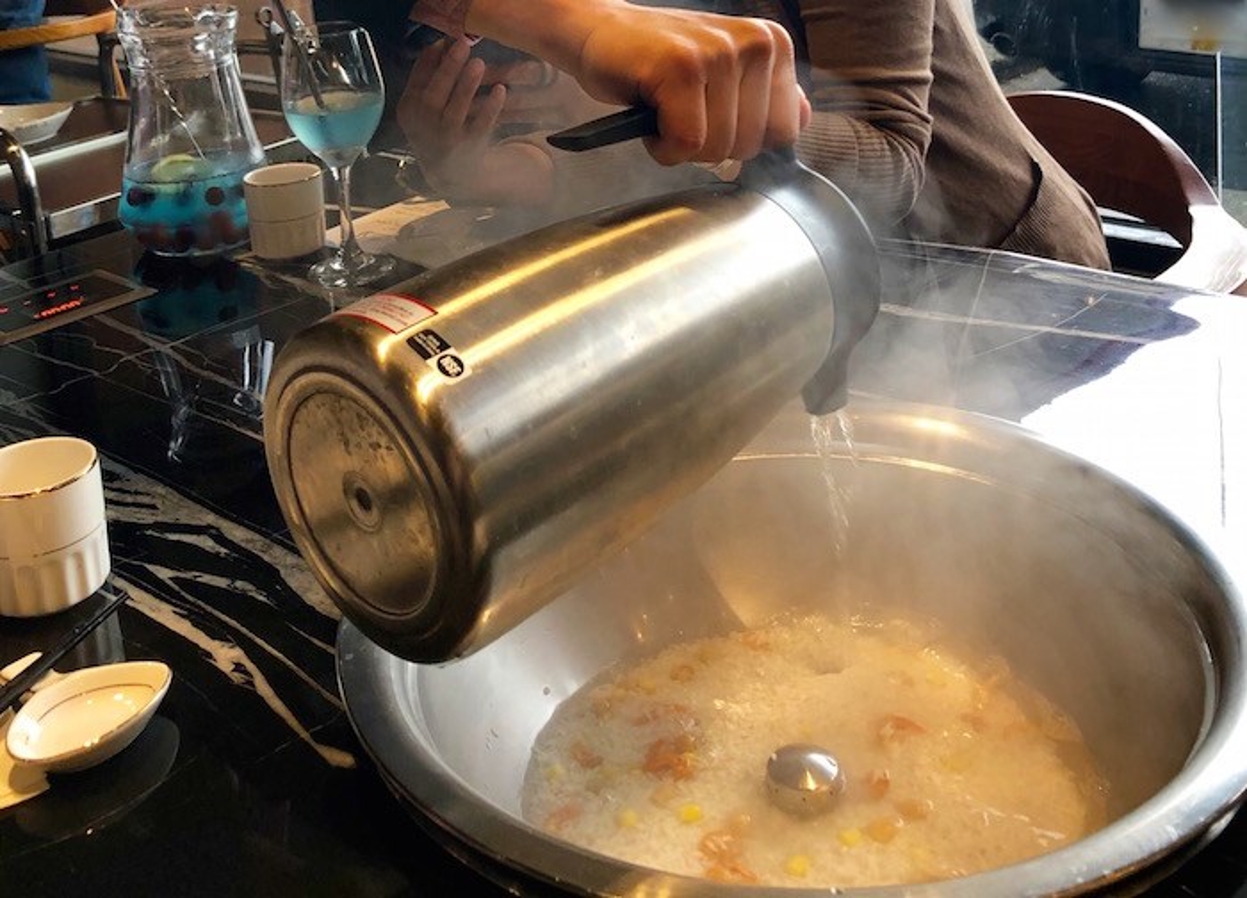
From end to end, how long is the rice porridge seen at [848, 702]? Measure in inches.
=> 11.4 in
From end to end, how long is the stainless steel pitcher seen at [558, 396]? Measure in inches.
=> 11.0 in
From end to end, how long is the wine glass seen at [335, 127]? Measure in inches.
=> 7.1 in
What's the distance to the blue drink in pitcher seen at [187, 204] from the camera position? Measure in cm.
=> 132.5 cm
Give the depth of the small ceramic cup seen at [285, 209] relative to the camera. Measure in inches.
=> 52.1 in
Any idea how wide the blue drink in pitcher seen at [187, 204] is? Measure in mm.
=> 86 mm
